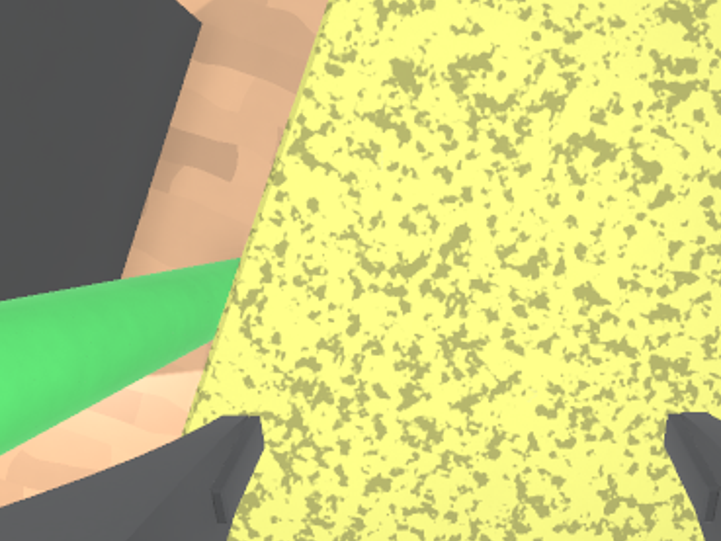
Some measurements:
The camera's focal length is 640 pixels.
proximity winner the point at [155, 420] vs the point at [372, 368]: The point at [372, 368]
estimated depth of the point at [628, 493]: 0.177 meters
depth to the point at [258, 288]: 0.184 meters
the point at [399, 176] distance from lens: 0.178 meters
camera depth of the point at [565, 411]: 0.177 meters
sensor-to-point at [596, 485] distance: 0.178 meters
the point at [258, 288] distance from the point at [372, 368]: 0.038 meters
